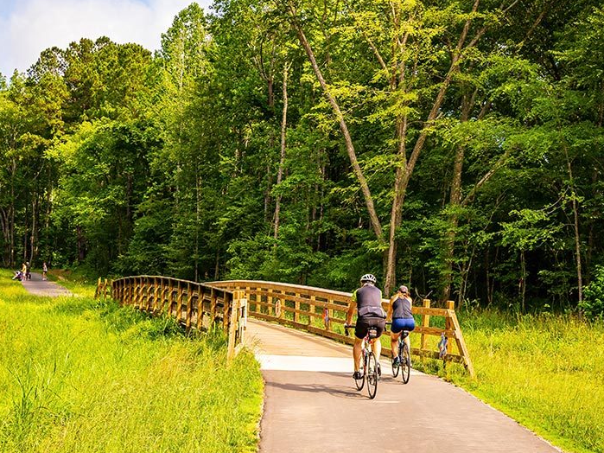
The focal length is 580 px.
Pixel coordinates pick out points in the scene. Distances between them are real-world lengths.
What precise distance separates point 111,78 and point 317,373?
5196cm

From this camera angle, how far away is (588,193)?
69.1 ft

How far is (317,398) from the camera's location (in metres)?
9.35

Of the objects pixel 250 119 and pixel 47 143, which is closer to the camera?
pixel 250 119

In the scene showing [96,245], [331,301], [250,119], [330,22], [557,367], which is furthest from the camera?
[96,245]

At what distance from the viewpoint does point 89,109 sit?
57703 millimetres

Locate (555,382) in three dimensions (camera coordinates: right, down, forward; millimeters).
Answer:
(4826, 2975, 11171)

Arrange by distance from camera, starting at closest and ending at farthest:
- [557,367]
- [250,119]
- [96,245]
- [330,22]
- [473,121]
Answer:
1. [557,367]
2. [473,121]
3. [330,22]
4. [250,119]
5. [96,245]

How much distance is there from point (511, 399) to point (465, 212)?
1355 cm

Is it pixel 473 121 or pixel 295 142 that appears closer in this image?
pixel 473 121

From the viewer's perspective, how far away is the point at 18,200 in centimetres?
6714

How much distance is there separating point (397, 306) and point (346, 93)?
13814 mm

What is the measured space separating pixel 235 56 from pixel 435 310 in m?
27.3

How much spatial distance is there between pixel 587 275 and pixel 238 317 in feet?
49.1

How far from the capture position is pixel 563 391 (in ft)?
33.6

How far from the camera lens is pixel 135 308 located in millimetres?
21828

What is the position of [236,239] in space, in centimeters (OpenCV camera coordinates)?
(-400, 76, 3516)

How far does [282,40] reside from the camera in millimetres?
32537

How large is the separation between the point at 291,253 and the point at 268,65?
502 inches

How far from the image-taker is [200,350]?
12.1m

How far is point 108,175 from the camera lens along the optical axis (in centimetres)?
4803

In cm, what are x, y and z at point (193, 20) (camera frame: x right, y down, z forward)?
(-979, -1853, 5191)
